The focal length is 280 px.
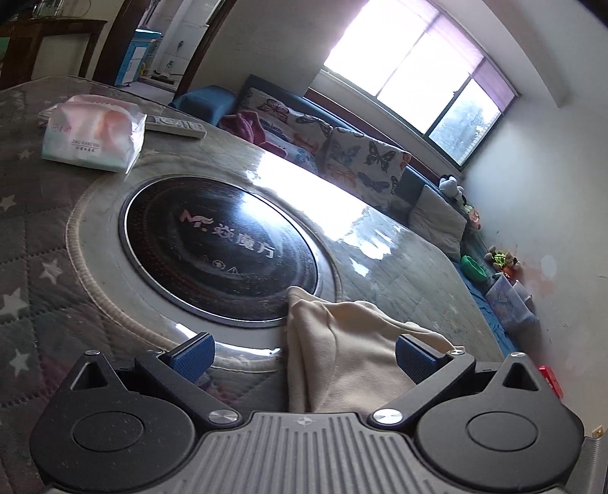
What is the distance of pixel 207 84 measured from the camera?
1572 millimetres

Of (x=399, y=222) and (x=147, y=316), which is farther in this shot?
(x=399, y=222)

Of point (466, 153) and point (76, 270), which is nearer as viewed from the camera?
point (76, 270)

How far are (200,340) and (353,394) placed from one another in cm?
12.5

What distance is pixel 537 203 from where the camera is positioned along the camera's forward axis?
1877 mm

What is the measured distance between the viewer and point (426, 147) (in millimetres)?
2621

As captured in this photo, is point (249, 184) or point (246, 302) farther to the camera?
point (249, 184)

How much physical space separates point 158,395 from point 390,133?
2.938 m

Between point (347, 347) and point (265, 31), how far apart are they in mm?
2041

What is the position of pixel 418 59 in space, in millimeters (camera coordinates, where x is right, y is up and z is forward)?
(1136, 2087, 2098)

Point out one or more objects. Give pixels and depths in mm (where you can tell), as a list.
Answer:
- black round hob (220, 243): 285 mm
- remote (175, 125): 394 mm
- quilted table cover (34, 243)
- cream garment (350, 353): 227 mm
- pink-and-white tissue pack (91, 133): 209 mm

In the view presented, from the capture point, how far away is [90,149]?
0.217 m

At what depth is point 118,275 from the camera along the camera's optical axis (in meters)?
0.186

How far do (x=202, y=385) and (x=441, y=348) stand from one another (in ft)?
0.932

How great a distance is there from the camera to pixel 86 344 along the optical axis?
5.29 inches

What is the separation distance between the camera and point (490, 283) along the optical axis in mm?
1939

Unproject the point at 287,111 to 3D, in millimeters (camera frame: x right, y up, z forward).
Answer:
(-118, 980, 1587)

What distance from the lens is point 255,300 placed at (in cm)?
25.7
